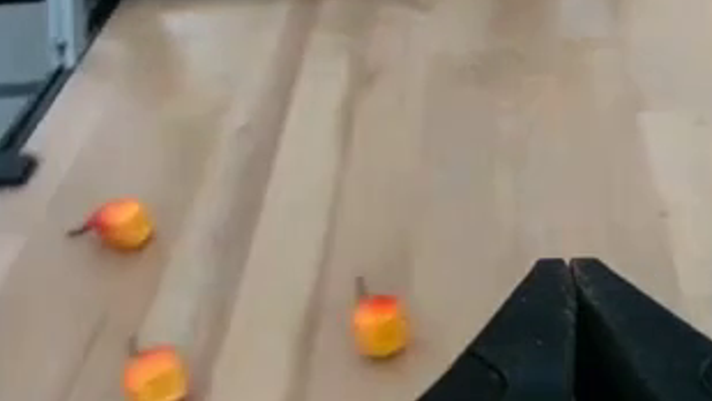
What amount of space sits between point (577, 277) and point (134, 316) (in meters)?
0.36

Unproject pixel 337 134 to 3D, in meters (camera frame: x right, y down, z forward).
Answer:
(-0.010, -0.044, 0.502)

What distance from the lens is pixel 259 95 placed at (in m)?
0.55

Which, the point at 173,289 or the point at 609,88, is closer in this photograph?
the point at 173,289

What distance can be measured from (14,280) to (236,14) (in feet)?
0.93

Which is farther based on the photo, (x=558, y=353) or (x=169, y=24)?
(x=169, y=24)

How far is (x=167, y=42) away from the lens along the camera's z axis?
2.052 feet

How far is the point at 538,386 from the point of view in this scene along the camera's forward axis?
66mm

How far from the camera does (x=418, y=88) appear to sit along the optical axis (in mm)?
521

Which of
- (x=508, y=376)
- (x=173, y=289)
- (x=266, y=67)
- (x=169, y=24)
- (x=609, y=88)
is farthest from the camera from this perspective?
(x=169, y=24)

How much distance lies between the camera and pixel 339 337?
38.7cm

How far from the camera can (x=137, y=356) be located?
0.40m

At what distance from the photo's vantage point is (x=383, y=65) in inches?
21.62

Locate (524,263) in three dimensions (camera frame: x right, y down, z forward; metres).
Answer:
(0.091, 0.034, 0.395)

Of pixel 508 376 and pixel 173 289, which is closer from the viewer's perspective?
pixel 508 376

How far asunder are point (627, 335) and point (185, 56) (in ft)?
1.87

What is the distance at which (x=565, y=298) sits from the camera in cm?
8.6

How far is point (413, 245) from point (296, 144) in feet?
0.41

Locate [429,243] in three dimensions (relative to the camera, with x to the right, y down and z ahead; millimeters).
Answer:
(42, 24, 419)

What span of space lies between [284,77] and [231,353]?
0.24 meters

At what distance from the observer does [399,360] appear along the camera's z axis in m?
0.37

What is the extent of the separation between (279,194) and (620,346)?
0.41 m

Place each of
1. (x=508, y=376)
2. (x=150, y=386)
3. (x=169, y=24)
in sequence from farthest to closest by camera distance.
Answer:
(x=169, y=24), (x=150, y=386), (x=508, y=376)
